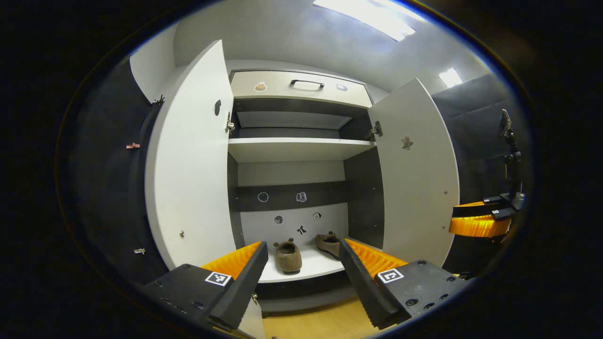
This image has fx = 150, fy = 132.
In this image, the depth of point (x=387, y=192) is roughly 42.9 cm.
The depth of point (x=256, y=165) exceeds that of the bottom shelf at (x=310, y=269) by 25.0 cm.
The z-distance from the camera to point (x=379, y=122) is 44.8 cm.
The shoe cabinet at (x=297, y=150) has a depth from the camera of 51.2 cm.
